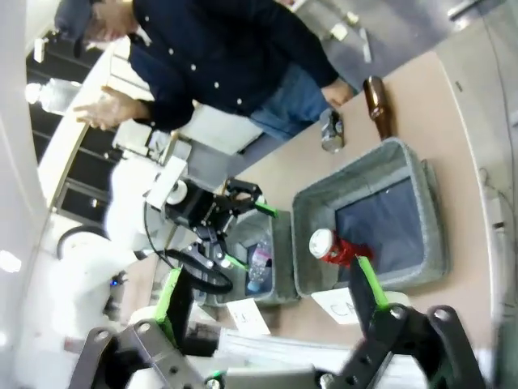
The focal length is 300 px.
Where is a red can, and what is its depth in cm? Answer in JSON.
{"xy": [328, 247], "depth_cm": 46.4}
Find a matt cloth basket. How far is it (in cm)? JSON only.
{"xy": [389, 165], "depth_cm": 50.3}
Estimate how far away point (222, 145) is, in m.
3.460
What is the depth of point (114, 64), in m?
3.346
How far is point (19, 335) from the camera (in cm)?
366.6
